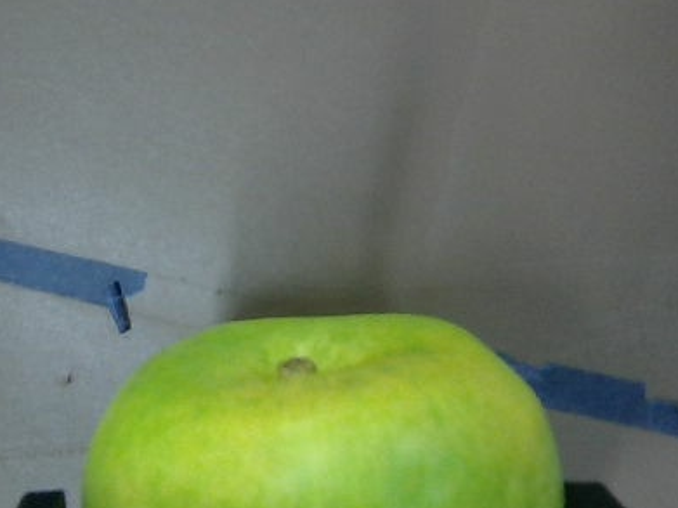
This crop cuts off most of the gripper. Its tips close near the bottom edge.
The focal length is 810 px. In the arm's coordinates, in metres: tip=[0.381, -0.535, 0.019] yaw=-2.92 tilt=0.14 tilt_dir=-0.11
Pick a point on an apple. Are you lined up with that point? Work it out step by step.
Apple: at (323, 474)
Where the gripper would land: (307, 505)
Error right in the image: about 0.005 m
Error up in the image: about 0.020 m
Image right, in the arm's axes = (cos(yaw), sin(yaw)) = (cos(-2.92), sin(-2.92)) = (-0.976, -0.220)
Image up, in the arm's axes = (-sin(yaw), cos(yaw)) = (0.220, -0.976)
Move = error right * image right + error up * image up = 0.005 * (-0.976, -0.220) + 0.020 * (0.220, -0.976) = (0.000, -0.021) m
New position = tip + move = (0.381, -0.535) + (0.000, -0.021) = (0.381, -0.556) m
Distance to move = sqrt(0.000^2 + (-0.021)^2) = 0.021 m
Lined up (within 0.02 m)? 0.021 >= 0.02, so no
